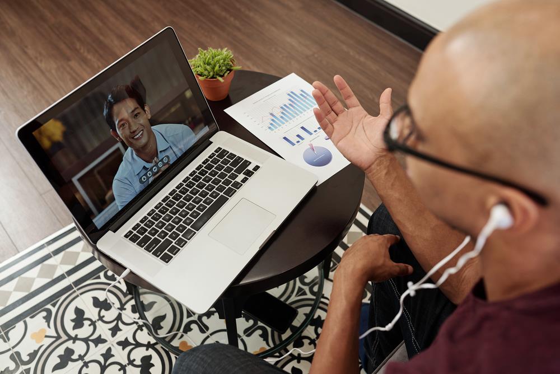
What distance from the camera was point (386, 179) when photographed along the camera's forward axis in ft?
3.59

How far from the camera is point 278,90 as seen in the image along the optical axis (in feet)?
4.78

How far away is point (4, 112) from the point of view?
91.6 inches

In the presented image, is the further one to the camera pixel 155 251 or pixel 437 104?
pixel 155 251

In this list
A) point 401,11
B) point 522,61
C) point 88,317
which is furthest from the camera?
point 401,11

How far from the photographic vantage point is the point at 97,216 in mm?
1036

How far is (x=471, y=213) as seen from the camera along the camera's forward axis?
604 millimetres

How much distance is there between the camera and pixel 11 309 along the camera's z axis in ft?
5.24

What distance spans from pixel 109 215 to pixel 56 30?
2277mm

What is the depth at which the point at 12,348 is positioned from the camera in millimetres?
1507

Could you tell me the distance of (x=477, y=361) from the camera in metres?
0.58

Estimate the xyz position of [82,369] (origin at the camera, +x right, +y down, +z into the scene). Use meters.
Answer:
(-0.66, 0.60, 1.47)

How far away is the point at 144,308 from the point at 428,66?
1.36 metres

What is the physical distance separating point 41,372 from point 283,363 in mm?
795

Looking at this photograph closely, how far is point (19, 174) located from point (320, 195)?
156cm

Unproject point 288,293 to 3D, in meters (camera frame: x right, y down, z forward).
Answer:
(0.03, 0.40, 1.66)

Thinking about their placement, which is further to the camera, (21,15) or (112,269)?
(21,15)

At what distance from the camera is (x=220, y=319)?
1.59 m

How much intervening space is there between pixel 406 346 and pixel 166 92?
34.0 inches

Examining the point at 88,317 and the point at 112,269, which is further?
the point at 88,317

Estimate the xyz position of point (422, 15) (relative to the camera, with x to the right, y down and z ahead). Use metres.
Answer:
(0.87, -1.05, 2.71)

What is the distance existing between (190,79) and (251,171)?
292 mm

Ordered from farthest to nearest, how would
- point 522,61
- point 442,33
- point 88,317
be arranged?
point 88,317
point 442,33
point 522,61
